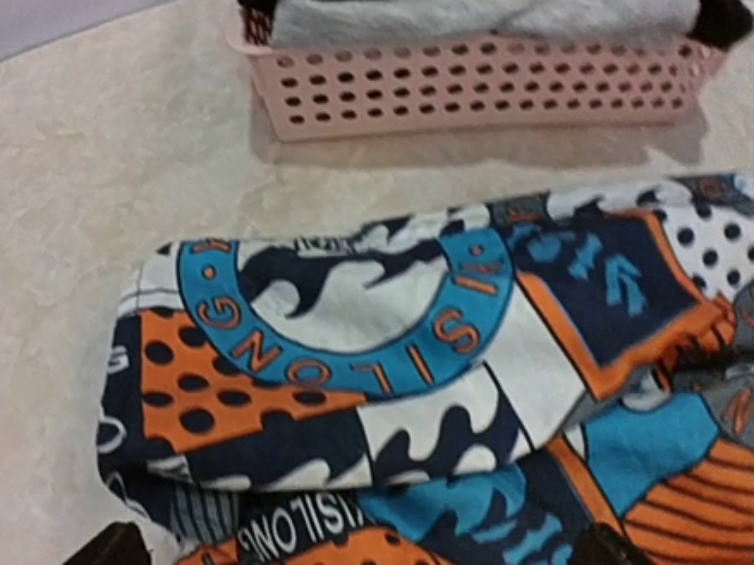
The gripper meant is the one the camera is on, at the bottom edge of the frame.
Please state the horizontal and vertical adjustment that aligns the gripper's axis with the garment at (641, 19).
Go 13 cm to the right and 9 cm up.
how should the end effector move to reach the pale pink perforated plastic basket at (488, 79), relative to itself
Should be 7 cm to the right, 5 cm up and 25 cm forward.
